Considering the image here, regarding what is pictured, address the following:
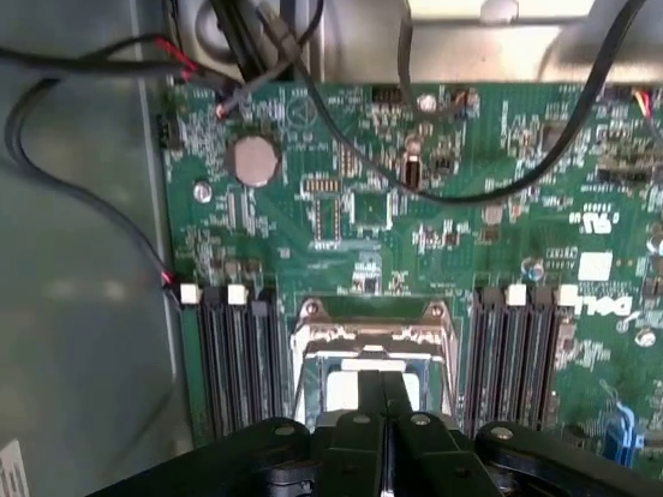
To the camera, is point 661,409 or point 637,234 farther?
point 661,409

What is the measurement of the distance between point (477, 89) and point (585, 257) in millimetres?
86

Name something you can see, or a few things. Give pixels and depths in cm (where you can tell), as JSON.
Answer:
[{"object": "socket", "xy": [374, 349], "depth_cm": 20.6}, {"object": "cpu", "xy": [341, 390]}]

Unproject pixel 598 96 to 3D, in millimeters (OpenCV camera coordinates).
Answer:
(105, -60, 183)

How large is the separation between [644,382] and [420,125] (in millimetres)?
158

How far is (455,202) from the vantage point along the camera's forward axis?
0.599ft

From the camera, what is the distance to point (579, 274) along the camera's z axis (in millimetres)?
202

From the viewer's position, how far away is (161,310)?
0.213 m

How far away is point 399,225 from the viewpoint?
0.204 m

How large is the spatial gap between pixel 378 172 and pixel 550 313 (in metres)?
0.097

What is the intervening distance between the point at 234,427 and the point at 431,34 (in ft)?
0.671

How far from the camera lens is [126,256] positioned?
18.2cm

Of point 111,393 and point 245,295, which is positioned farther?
point 245,295

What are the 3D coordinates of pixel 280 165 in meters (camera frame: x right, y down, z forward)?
(-0.022, -0.035, 0.201)

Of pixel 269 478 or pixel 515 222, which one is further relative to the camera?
pixel 515 222

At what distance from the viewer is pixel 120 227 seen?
0.582 feet

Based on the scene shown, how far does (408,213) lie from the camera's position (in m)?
0.202

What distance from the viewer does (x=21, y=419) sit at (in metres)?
0.127
